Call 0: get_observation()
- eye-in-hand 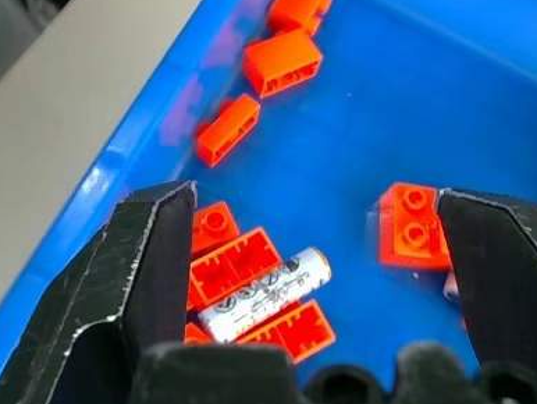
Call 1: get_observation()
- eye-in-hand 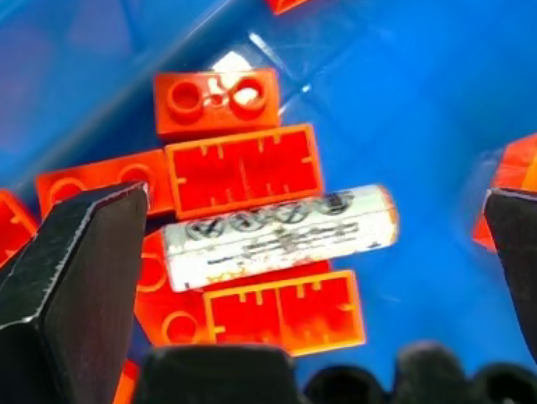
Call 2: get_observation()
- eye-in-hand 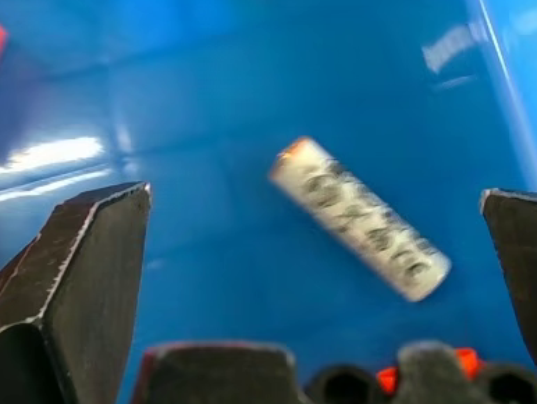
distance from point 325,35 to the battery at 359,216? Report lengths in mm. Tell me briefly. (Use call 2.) About 57 mm.
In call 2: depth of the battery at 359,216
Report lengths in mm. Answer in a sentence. That's 145 mm.
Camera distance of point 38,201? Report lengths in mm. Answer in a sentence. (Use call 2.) Its depth is about 149 mm.
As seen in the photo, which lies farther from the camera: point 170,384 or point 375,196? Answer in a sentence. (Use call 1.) It's point 375,196.
